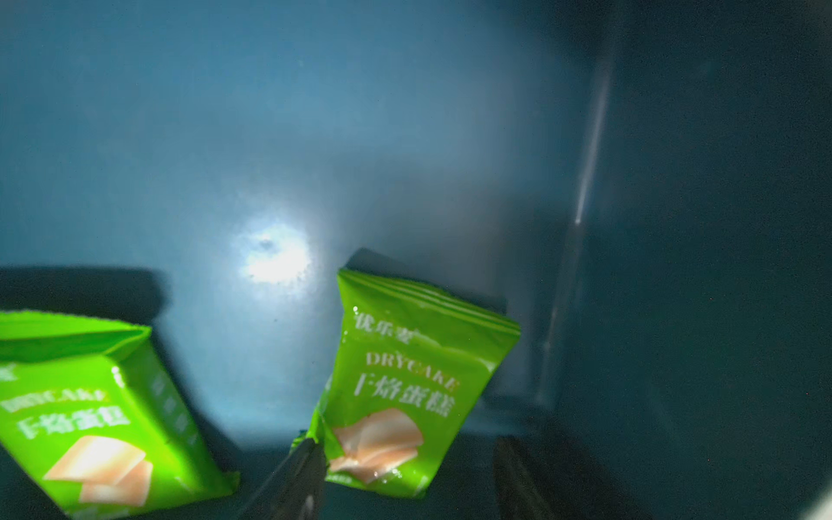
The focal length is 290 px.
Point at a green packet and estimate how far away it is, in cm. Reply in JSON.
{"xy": [423, 349], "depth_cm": 8.7}
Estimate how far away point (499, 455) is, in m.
0.087
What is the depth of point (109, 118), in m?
0.078
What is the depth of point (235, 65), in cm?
7.6
